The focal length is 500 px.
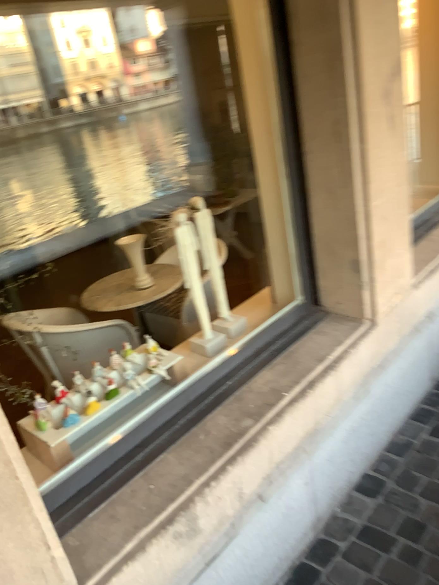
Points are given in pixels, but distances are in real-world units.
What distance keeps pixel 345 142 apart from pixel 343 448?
3.22 ft

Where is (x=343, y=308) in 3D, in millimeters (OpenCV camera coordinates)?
(444, 57, 1798)

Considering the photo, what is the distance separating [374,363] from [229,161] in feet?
9.87

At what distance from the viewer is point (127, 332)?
2.85 m

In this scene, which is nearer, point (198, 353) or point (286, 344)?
point (286, 344)

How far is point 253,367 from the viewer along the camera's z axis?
160 centimetres

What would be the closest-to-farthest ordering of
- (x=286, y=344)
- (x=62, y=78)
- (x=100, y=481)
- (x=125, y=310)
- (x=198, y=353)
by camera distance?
1. (x=100, y=481)
2. (x=286, y=344)
3. (x=198, y=353)
4. (x=125, y=310)
5. (x=62, y=78)

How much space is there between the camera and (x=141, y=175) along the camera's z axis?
14.8 ft

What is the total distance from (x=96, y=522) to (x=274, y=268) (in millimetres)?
1171

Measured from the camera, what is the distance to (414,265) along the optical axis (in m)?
2.15

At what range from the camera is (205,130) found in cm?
427

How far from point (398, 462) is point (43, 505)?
1235mm

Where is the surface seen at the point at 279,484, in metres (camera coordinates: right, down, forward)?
(0.17, 0.54, 1.43)

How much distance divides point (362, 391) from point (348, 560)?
0.52 meters

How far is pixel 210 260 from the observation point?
1.85m

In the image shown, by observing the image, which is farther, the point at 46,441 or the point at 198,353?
the point at 198,353

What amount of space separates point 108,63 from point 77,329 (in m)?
2.56

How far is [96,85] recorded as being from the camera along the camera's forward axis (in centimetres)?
409

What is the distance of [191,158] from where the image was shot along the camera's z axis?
446 centimetres

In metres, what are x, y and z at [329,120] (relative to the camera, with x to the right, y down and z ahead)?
(0.34, -0.53, 1.54)

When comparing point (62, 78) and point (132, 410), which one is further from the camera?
point (62, 78)

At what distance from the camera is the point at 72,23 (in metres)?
3.87

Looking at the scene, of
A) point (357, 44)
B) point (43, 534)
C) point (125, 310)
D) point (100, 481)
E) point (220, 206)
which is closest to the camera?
point (43, 534)
